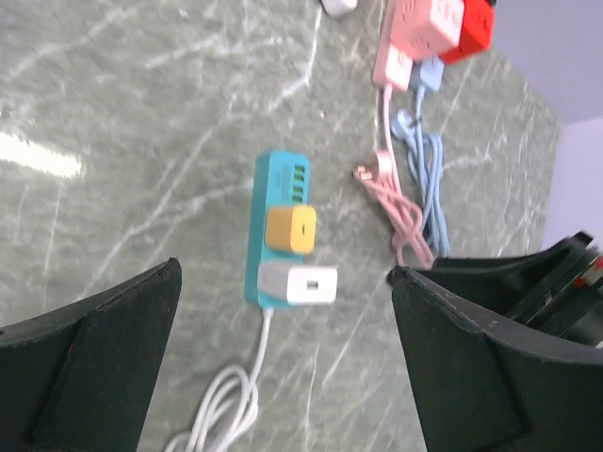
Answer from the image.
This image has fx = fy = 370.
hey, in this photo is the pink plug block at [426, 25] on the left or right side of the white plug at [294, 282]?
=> right
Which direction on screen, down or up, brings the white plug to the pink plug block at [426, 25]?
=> up
